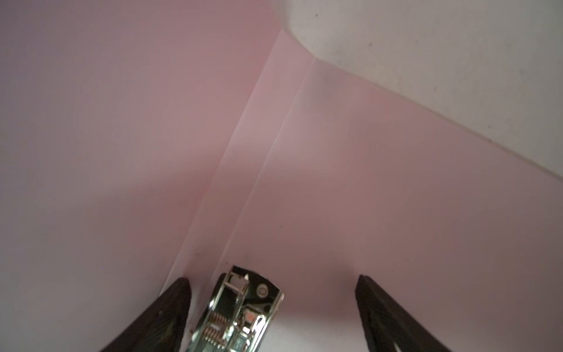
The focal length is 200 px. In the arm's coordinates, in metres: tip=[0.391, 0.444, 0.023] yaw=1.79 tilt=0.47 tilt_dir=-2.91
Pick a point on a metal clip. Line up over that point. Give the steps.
Metal clip: pixel (240, 314)
Spot straight below the gripper: (268, 286)
Error right in the picture ≈ -0.013 m
Error up in the picture ≈ -0.011 m
Picture right, in the arm's axes = (cos(yaw), sin(yaw)) = (cos(1.79), sin(1.79)) = (-0.217, 0.976)
Picture up, in the arm's axes = (-sin(yaw), cos(yaw)) = (-0.976, -0.217)
Move = error right · picture right + error up · picture up = -0.013 · (-0.217, 0.976) + (-0.011) · (-0.976, -0.217) = (0.014, -0.010) m
New position = tip + move = (0.391, 0.444) + (0.014, -0.010) = (0.405, 0.434) m
Length of the move = √(0.014² + (-0.010)²) = 0.017 m
Lined up before the move (within 0.02 m)? 0.017 < 0.02, so yes
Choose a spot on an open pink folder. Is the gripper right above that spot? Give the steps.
Open pink folder: pixel (380, 182)
Spot straight below the gripper: (268, 286)
Error right in the picture ≈ 0.056 m
Error up in the picture ≈ 0.047 m
Picture right, in the arm's axes = (cos(yaw), sin(yaw)) = (cos(1.79), sin(1.79)) = (-0.217, 0.976)
Picture up, in the arm's axes = (-sin(yaw), cos(yaw)) = (-0.976, -0.217)
Move = error right · picture right + error up · picture up = 0.056 · (-0.217, 0.976) + 0.047 · (-0.976, -0.217) = (-0.058, 0.044) m
New position = tip + move = (0.391, 0.444) + (-0.058, 0.044) = (0.333, 0.488) m
Length of the move = √((-0.058)² + 0.044²) = 0.073 m
Lined up (within 0.02 m)? 0.073 ≥ 0.02, so no
